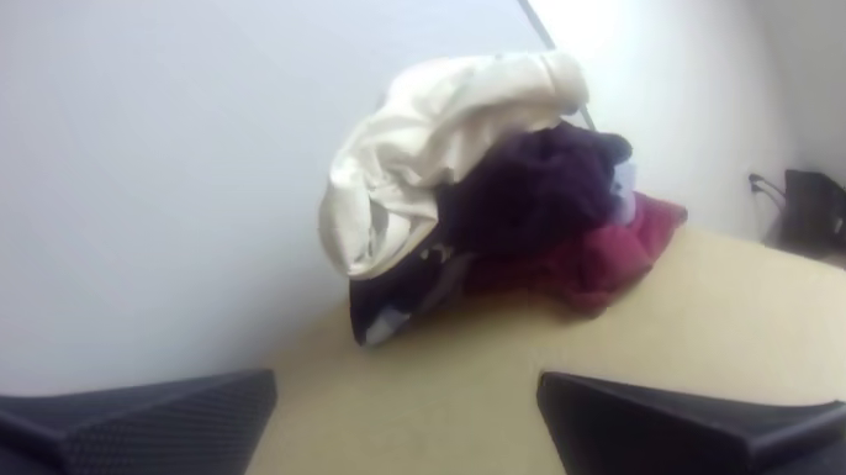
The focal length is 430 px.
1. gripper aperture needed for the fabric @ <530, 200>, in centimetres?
Best guess: 7.7 centimetres.
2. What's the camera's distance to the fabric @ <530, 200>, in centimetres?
The camera is 26.4 centimetres from the fabric @ <530, 200>.
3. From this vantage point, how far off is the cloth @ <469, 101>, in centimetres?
Roughly 26.0 centimetres.
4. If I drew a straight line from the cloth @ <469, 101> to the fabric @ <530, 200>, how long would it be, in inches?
Approximately 3.0 inches.
